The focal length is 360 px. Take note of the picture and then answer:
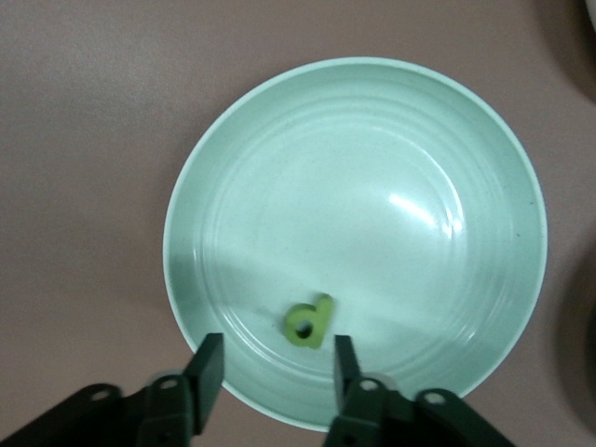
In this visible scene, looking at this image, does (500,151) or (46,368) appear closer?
(500,151)

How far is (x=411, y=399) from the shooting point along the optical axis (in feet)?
0.675

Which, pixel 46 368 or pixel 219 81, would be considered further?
pixel 46 368

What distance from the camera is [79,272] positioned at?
208mm

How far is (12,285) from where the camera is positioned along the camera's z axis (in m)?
0.208

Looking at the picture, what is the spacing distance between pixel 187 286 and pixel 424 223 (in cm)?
13.5

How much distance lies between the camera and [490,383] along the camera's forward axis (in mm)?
229

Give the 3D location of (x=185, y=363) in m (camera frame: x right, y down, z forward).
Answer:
(-0.070, 0.083, 0.219)

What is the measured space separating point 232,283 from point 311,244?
1.98 inches

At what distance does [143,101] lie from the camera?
7.61 inches

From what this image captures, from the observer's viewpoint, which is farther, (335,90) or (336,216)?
(336,216)

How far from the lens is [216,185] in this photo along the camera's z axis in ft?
0.623

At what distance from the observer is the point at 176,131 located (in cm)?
19.7

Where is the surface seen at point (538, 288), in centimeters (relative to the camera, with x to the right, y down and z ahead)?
(12.5, 3.2, 18.8)

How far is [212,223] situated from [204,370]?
0.087 metres

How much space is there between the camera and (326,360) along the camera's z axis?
0.217m

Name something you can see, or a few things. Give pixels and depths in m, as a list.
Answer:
- green plate (373, 187): 0.202 m

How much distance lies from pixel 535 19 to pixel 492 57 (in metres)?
0.029
